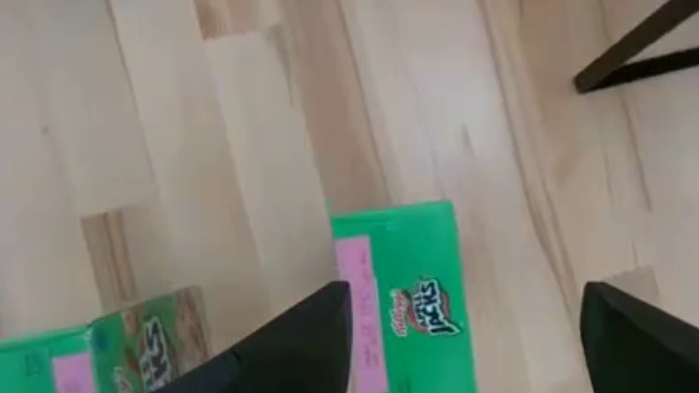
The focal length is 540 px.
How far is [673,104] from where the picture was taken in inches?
11.92

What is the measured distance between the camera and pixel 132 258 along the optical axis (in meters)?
0.313

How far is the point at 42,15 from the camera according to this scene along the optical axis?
32.2 cm

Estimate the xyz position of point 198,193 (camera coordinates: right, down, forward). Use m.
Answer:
(-0.082, -0.002, 0.313)

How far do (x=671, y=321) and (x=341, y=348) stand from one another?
5.4 cm

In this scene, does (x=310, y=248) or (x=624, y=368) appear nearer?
(x=624, y=368)

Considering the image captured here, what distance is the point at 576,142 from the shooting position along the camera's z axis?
0.998ft

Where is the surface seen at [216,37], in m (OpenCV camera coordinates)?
(-0.073, -0.089, 0.317)

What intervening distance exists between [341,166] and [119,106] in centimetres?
12.6

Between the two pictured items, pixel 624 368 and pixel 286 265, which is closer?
pixel 624 368

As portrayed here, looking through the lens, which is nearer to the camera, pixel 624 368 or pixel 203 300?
pixel 624 368

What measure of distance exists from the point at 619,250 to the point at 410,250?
17.8 cm

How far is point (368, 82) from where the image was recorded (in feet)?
1.024

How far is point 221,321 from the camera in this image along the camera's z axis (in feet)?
1.014

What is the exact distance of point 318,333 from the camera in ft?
0.268

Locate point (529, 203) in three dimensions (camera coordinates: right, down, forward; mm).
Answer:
(104, 4, 304)

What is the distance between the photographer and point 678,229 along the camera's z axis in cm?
29.9

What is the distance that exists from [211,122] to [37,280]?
0.415 feet

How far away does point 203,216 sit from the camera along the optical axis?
1.026 feet

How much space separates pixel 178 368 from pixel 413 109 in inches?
7.11

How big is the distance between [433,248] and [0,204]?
25.4cm
